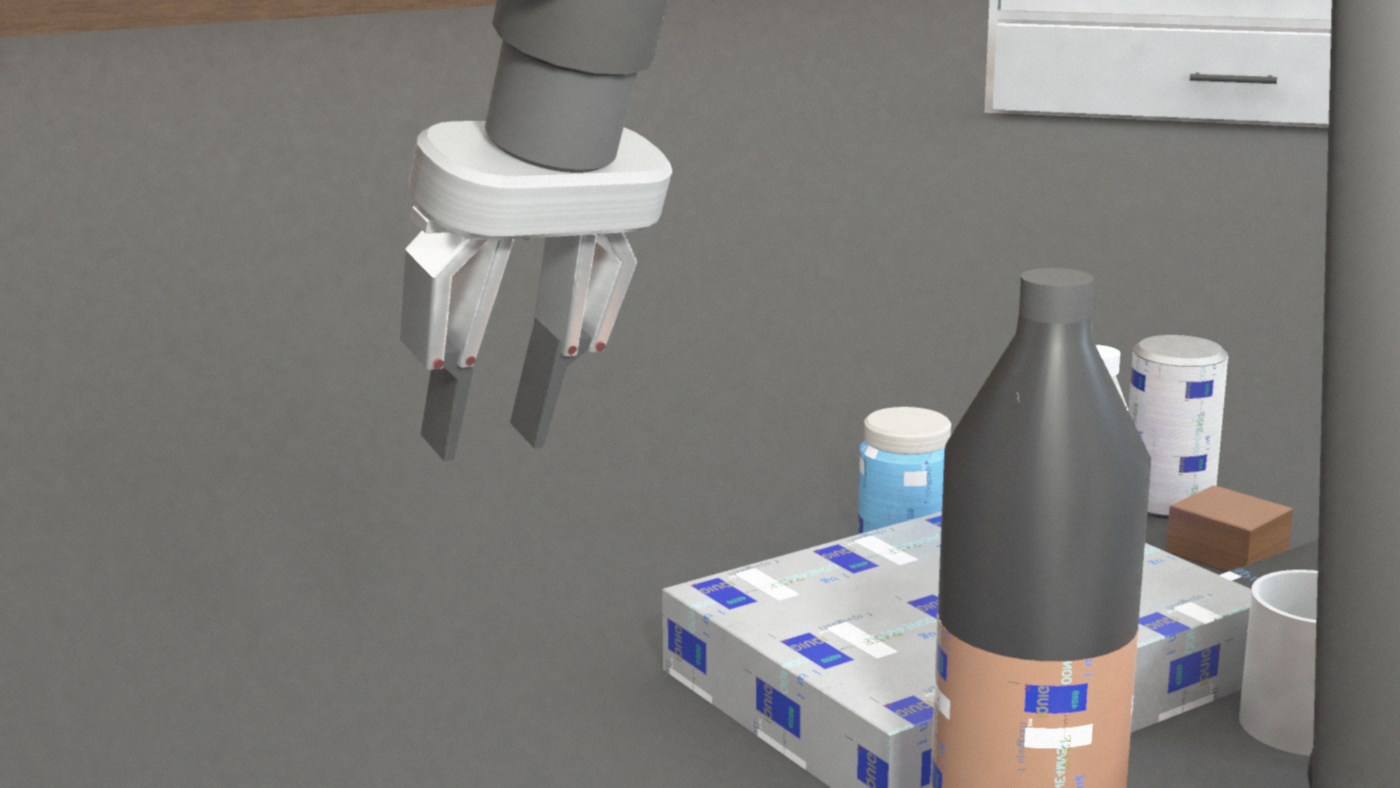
<question>The can near (1178, 414) vs the bottle near (1040, 561): is the first one farther from the camera?</question>
<answer>yes</answer>
<question>The box near (1227, 528) vs point (642, 740): is the first one farther from the camera?</question>
<answer>yes</answer>
<question>Point (959, 437) vs point (663, 554): is the first one farther from the camera?</question>
<answer>no</answer>
